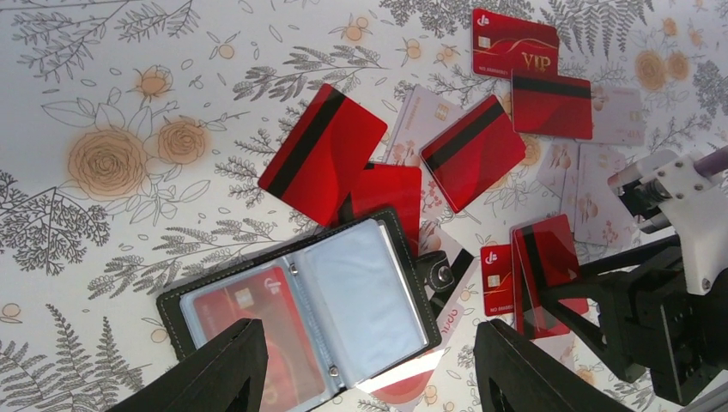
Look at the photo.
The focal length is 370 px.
Prompt: The card holder seen at (347, 317) — depth in millimetres? Roughly is fine. Reply in plain English.
Response: Roughly 240 mm.

Prompt: Must the end effector translate rightward to align with the card holder seen at (347, 317)?
Response: No

Prompt: How far must the jaws travel forward to reach the level of the red card seen at (312, 172) in millimetres? Roughly is fine. Reply in plain English.
Response: About 162 mm along the axis.

